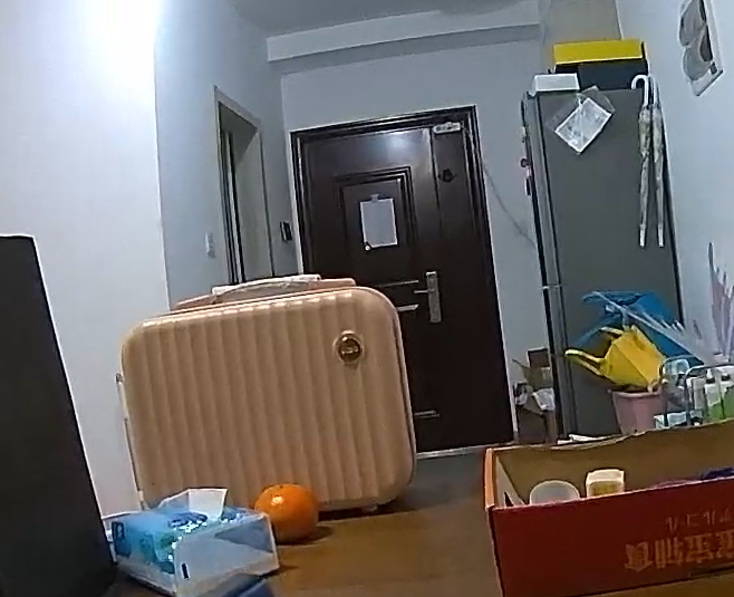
**From the camera, how far is the spot at 206,185, in meters?**
roughly 3.7 metres

**Let me know the depth of the spot at 99,254. Use meters.**
roughly 3.1 metres

**How far into the scene is the spot at 437,425, counting from the camera, in meters?**
roughly 5.2 metres

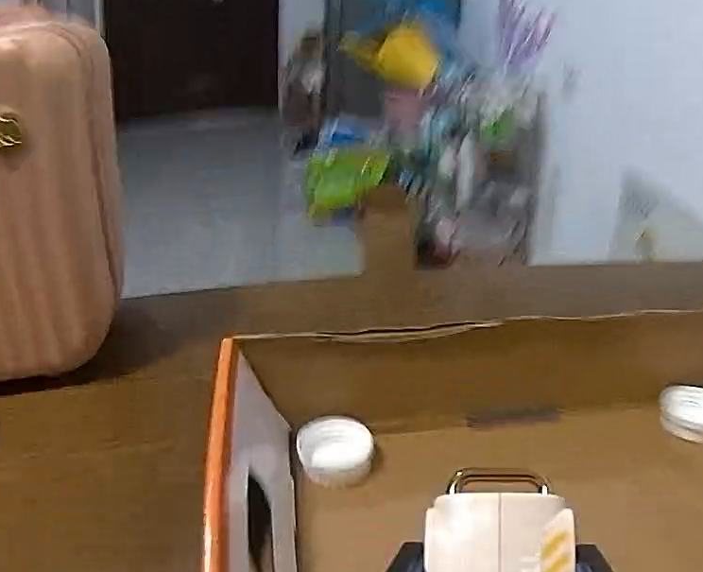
**From the camera, how far is the spot at 180,173, in meters?**
roughly 3.6 metres

**Let me know the depth of the spot at 660,503. Use meters.**
roughly 0.3 metres

**How far into the scene is the spot at 228,23, counting from the camera, in meters?**
roughly 4.3 metres

